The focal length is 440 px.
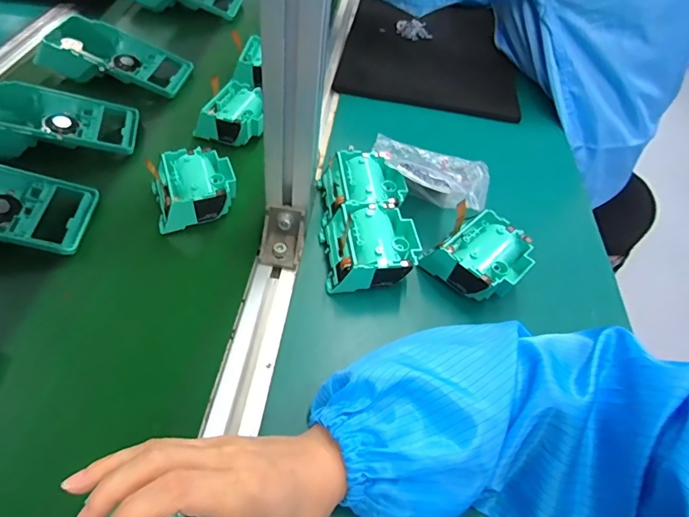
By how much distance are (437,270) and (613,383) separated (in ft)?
0.530

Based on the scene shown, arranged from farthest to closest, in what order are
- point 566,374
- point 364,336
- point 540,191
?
point 540,191 → point 364,336 → point 566,374

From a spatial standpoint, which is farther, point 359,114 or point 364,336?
point 359,114

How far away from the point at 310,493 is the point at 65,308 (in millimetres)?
268

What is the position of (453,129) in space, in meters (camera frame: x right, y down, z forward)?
(0.139, -0.165, 0.573)

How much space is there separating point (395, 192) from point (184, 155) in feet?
0.701

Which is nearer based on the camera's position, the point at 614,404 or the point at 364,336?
the point at 614,404

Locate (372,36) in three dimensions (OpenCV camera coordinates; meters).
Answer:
(0.043, -0.349, 0.690)

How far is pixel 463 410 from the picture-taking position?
0.261m

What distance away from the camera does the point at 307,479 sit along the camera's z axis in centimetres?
23.3

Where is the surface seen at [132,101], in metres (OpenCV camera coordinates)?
(-0.284, -0.209, 0.562)

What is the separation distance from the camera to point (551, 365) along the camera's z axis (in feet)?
0.913

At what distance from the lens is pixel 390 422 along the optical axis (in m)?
0.262

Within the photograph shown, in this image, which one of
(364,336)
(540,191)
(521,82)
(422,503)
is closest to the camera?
(422,503)

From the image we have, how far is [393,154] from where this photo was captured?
0.512 m

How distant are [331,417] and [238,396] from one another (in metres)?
0.088

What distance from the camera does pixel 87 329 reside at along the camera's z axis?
13.89 inches

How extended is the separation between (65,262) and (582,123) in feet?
2.111

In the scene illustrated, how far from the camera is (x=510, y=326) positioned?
32.4 centimetres

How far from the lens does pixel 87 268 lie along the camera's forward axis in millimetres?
383

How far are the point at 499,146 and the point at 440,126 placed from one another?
3.04 inches

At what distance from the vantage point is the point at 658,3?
53.1 cm
